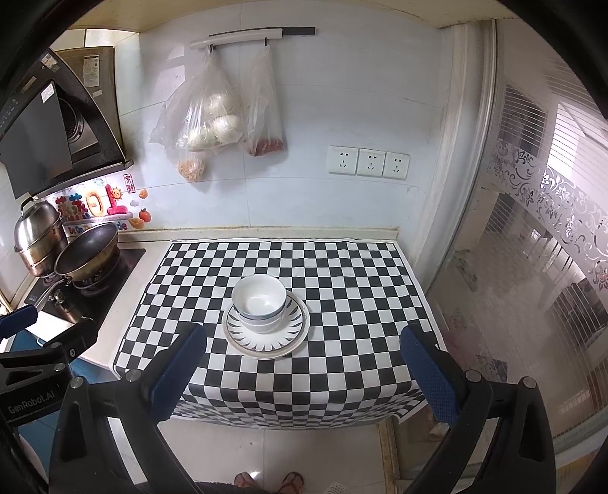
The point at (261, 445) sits 86.5 cm from the camera.
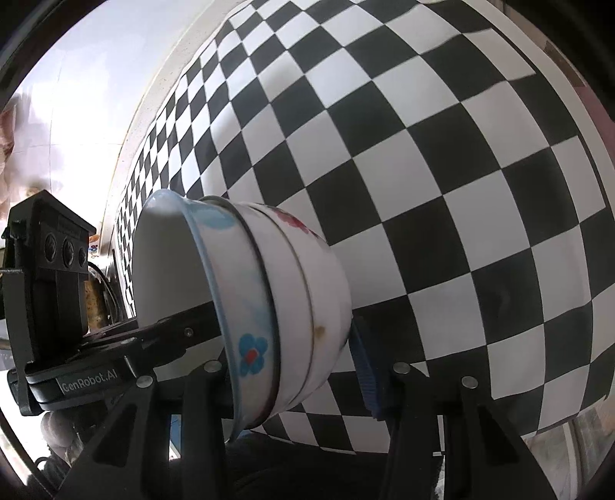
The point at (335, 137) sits 12.6 cm from the camera.
